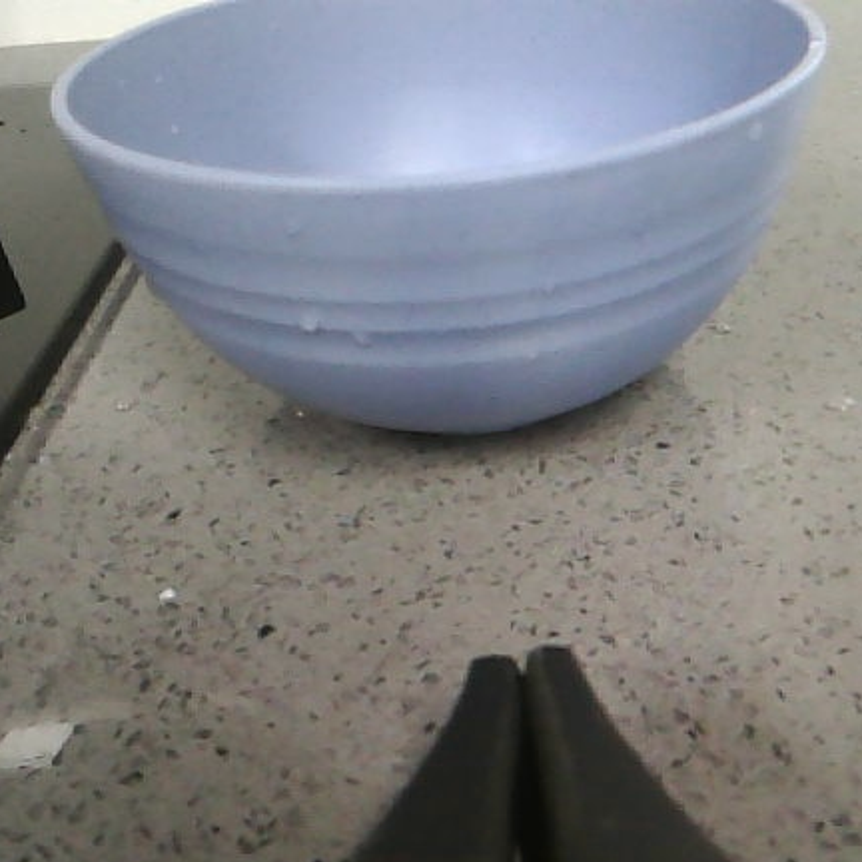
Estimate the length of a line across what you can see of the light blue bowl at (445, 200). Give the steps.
Physical size ≈ 11.9 cm
Edge pixels: (108, 217), (769, 217)
Size in the image = 769 − 108 = 661 px
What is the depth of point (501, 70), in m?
0.286
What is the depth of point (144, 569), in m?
0.189
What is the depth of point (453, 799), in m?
0.081
